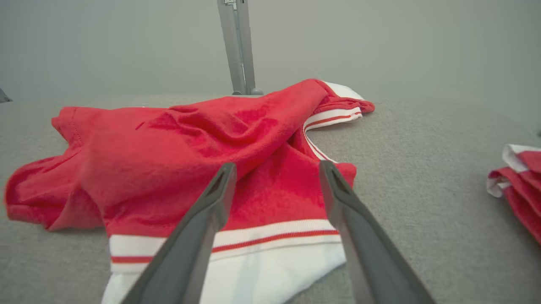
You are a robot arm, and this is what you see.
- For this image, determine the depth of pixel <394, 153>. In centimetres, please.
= 21.4
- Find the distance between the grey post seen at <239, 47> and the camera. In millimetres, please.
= 585
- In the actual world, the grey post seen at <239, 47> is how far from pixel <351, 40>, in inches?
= 12.0
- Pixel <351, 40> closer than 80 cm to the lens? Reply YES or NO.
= YES
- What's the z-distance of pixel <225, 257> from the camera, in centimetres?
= 13.1
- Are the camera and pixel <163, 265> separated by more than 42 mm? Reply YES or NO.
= YES
